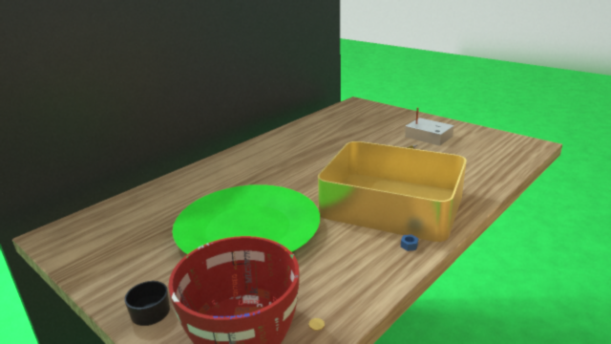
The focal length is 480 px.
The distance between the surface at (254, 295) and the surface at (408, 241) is 10.6 inches.
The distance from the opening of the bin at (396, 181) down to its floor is 2.9 inches.
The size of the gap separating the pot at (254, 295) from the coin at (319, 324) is 1.0 inches.
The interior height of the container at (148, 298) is 0.9 inches.
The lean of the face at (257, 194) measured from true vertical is 73 deg.
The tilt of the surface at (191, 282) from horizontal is 81 deg.
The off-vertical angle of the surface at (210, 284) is 15 deg.
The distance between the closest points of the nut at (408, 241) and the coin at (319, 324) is 8.0 inches.
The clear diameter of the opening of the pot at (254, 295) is 6.0 inches.
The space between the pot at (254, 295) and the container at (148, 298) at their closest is 1.3 inches.
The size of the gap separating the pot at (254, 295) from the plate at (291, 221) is 1.4 inches.
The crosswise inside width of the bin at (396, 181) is 7.1 inches.
